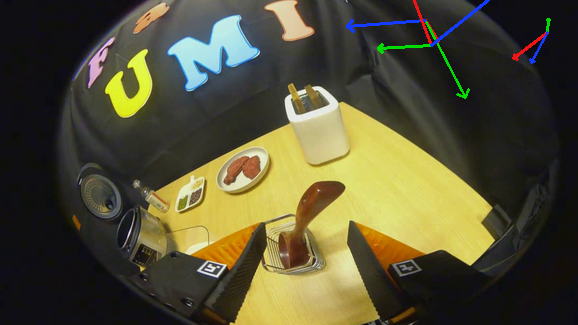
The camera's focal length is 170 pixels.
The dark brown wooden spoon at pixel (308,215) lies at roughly 15 centimetres from the camera.
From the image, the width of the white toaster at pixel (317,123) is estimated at 11 centimetres.
